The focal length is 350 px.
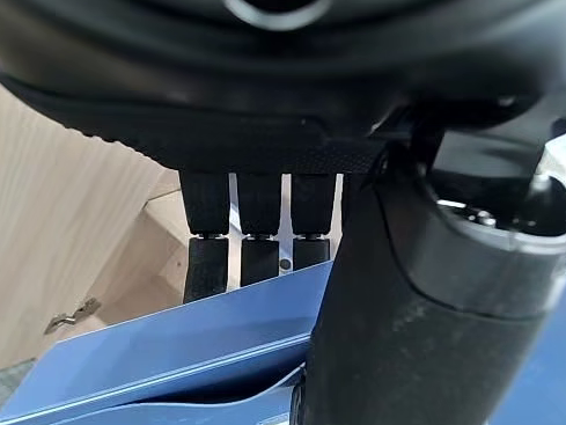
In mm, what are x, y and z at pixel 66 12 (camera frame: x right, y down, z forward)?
(-29, -27, 50)

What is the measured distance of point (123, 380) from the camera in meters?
0.113

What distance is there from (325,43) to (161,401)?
0.383ft

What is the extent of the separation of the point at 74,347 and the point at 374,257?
0.388ft

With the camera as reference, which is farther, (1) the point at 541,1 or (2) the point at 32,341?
(2) the point at 32,341

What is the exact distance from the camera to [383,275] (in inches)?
2.50

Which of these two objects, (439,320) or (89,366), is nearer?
(439,320)

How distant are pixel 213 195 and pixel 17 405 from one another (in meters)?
0.099

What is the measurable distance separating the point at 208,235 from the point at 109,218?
1.224ft

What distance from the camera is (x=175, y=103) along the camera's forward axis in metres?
0.062

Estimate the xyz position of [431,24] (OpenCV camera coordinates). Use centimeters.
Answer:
(2.0, -2.5, 4.9)

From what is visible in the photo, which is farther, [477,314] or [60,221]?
[60,221]

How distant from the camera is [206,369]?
109mm

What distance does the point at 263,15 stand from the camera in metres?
0.049

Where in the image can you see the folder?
(162,349)

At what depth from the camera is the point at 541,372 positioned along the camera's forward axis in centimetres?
12.1

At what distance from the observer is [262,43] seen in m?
0.051

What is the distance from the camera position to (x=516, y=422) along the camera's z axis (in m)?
0.139
